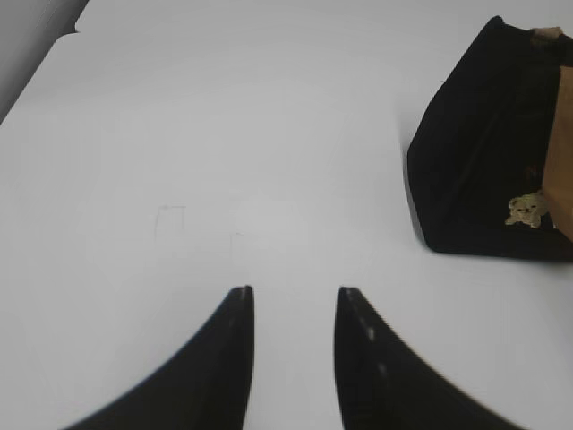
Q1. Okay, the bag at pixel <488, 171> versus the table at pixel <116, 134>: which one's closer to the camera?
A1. The bag

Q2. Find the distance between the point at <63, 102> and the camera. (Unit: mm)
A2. 658 mm

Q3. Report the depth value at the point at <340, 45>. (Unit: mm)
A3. 799 mm

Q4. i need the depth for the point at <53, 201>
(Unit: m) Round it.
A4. 0.52 m

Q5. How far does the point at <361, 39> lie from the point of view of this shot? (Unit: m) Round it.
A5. 0.81 m

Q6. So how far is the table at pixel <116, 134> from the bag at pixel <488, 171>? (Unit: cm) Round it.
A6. 47 cm

